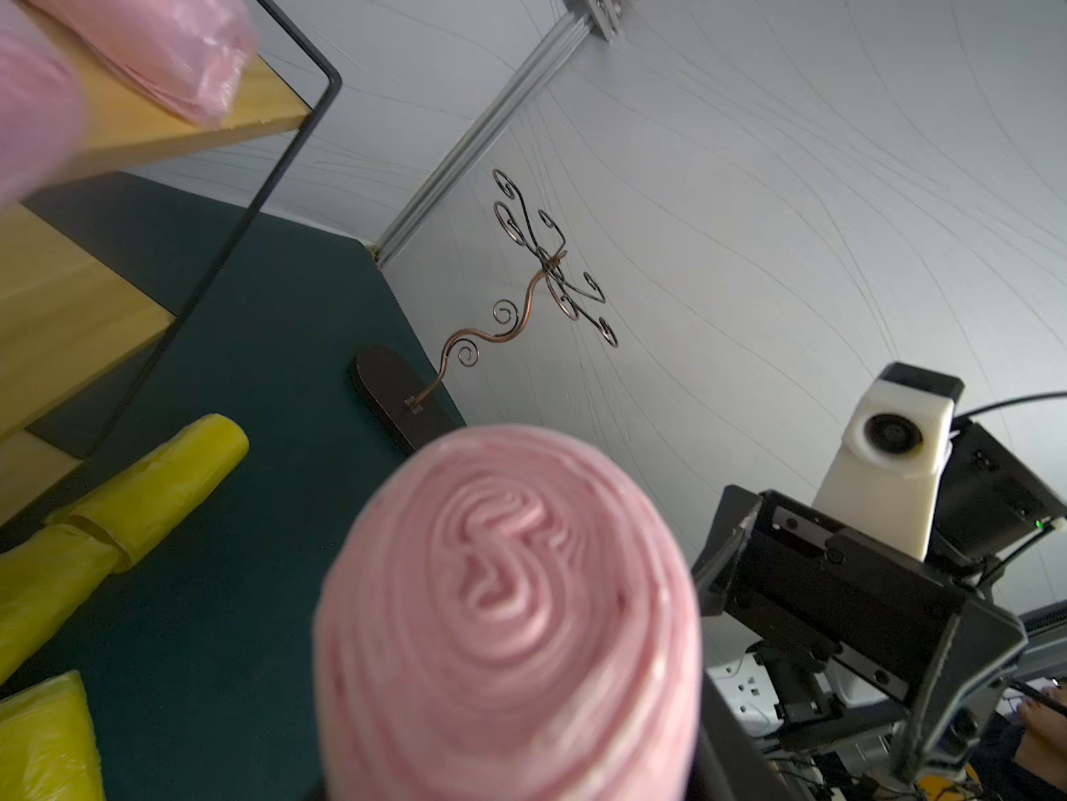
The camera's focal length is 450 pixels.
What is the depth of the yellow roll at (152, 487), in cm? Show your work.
True size ~ 5.6 cm
Edges: (137, 462), (176, 525)
Size in pixels = sqrt((176 - 137)**2 + (525 - 462)**2) = 74 px
Depth = focal length * true size / size in pixels = 450 * 5.6 / 74 = 34.1 cm
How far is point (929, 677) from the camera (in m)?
0.184
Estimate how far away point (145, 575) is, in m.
0.354
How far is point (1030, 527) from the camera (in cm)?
22.5
